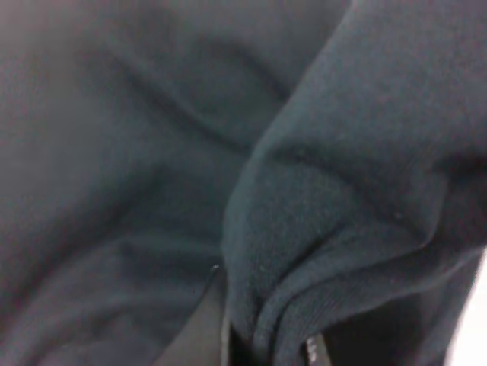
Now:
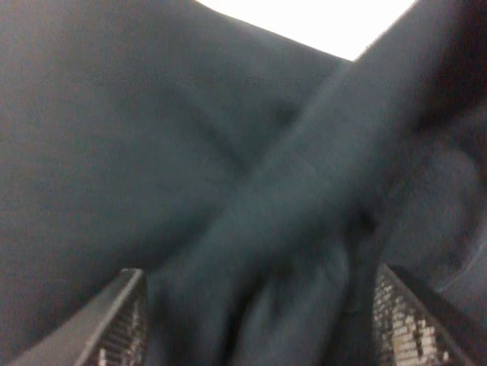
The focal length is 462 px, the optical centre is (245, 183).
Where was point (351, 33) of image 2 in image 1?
out of view
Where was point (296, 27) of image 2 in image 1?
out of view
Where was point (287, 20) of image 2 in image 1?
out of view
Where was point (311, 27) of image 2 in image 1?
out of view
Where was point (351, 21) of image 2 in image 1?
out of view
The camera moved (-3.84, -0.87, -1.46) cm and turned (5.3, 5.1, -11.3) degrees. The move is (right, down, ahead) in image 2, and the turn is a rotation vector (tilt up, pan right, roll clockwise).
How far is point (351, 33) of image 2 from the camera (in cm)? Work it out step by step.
In image 1: out of view, so can't triangulate
Depth by eye ≈ 25.1 cm
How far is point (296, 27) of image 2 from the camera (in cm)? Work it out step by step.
In image 1: out of view, so can't triangulate
Depth by eye ≈ 24.6 cm
